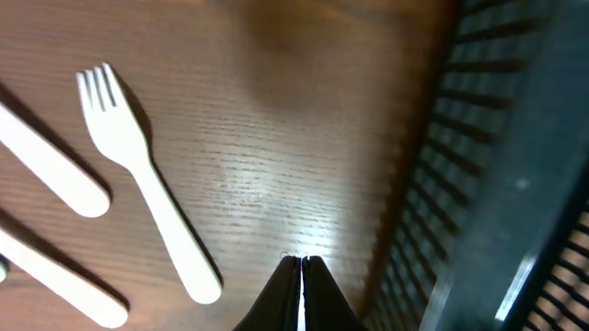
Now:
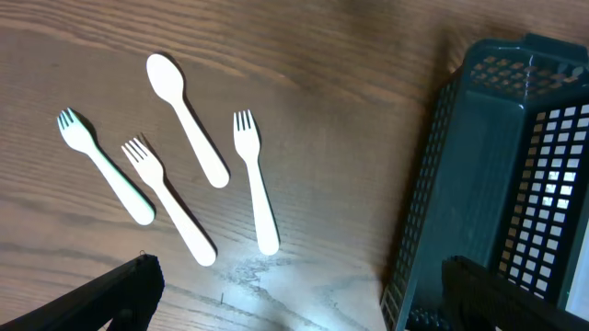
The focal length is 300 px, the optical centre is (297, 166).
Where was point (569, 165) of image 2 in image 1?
out of view
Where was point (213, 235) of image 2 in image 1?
[116, 282]
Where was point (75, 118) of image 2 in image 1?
out of view
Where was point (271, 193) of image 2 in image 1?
[191, 211]
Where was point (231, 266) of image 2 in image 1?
[157, 319]
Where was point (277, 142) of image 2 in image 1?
[180, 121]
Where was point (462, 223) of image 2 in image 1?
[520, 222]
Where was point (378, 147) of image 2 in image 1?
[376, 108]
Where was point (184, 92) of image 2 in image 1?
out of view
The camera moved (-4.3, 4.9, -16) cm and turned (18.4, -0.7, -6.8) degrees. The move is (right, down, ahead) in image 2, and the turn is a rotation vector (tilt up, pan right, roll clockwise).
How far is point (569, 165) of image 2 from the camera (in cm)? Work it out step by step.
In image 1: out of view, so can't triangulate
Depth: about 26.4 cm
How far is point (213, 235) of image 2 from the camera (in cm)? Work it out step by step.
In image 1: (116, 282)
Lens distortion: small
Corrected for the turn = (116, 282) rotated by (-18.4, 0.7, 6.8) degrees = (66, 383)
Shift in y = 383 - 235 = 148 px
Pixels from centre = 383 - 166 = 217 px
Depth = (focal length * move down - pixels from centre * move ahead) / shift = (300 * 4.9 - 217 * (-16)) / 148 = (1470 - (-3472)) / 148 = 4942 / 148 = 33.4 cm
